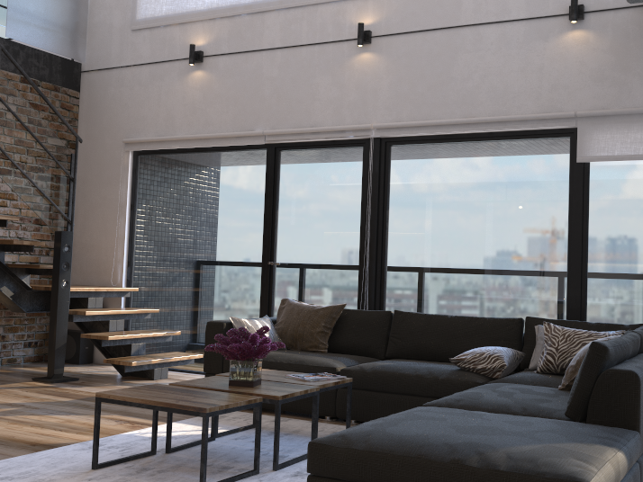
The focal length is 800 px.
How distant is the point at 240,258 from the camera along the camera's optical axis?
7072 mm

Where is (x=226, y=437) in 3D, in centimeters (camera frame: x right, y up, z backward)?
(-53, -110, -449)

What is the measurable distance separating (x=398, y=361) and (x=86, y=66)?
4.73 metres

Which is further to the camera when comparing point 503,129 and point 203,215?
point 203,215

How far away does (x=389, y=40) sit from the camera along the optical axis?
6.38 meters

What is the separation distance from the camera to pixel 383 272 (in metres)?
6.37

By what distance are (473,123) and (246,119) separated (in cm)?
211

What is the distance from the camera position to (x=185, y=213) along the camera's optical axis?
24.3 feet

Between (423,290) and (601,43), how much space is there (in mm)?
2242

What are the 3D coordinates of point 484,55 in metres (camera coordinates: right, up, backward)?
(1.24, 1.41, -5.96)

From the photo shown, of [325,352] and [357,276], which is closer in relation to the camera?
[325,352]

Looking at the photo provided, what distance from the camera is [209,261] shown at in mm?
7244

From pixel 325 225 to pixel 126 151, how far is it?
229cm

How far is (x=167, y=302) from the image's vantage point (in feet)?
24.5

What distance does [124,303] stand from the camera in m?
7.69

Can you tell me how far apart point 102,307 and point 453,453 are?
523 centimetres

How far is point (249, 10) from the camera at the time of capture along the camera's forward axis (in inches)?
279

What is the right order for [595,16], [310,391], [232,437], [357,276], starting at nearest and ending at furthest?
1. [310,391]
2. [232,437]
3. [595,16]
4. [357,276]

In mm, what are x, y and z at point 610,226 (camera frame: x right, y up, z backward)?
(2028, 104, -5517)

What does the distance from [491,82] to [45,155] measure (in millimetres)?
3573

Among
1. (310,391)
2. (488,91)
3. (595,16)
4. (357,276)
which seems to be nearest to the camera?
(310,391)

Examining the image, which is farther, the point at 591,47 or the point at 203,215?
the point at 203,215

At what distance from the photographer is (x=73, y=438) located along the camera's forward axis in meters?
4.39
